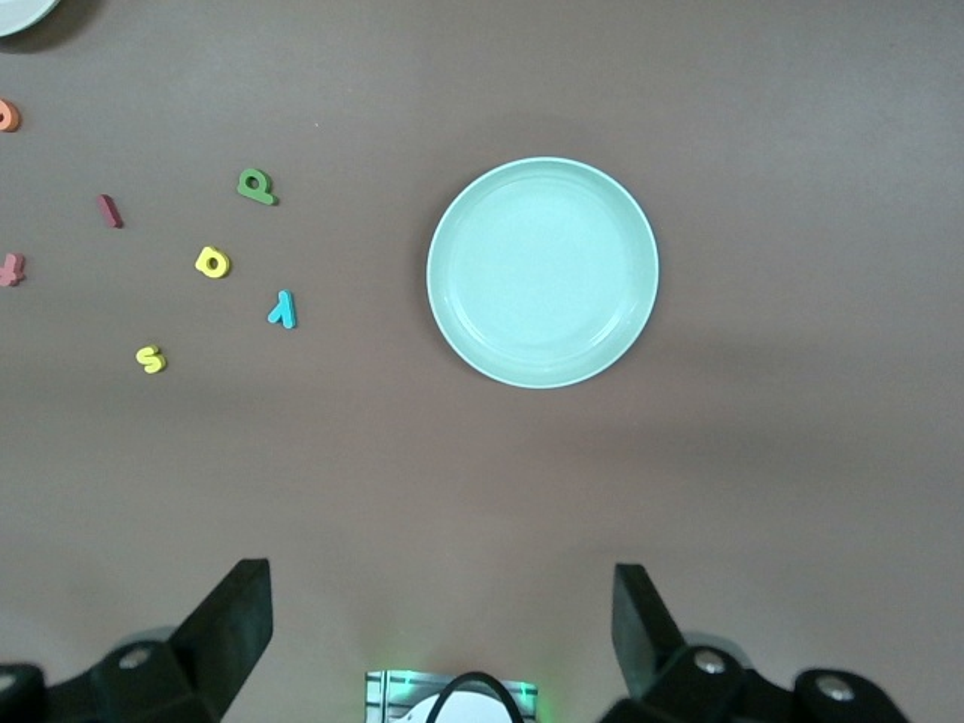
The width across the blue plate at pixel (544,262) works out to 0.196 metres.
